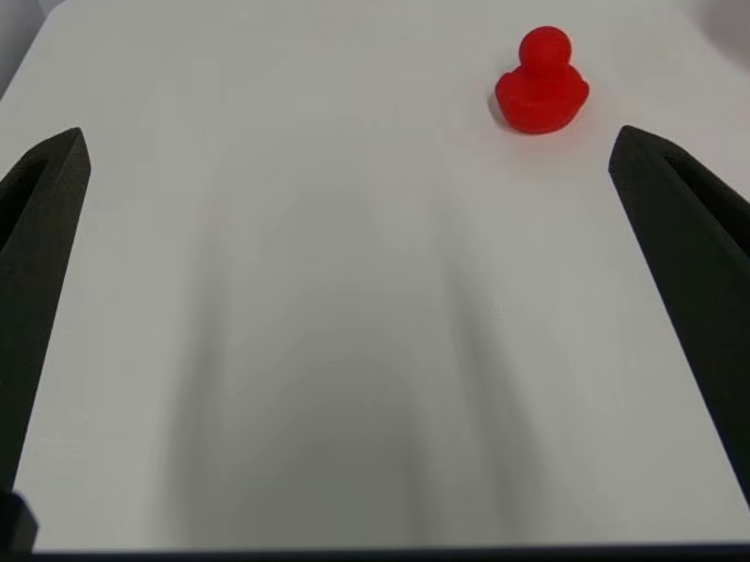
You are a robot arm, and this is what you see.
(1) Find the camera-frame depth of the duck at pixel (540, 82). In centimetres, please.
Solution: 34.2 centimetres from the camera.
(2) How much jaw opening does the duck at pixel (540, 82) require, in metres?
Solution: 0.037 metres wide.
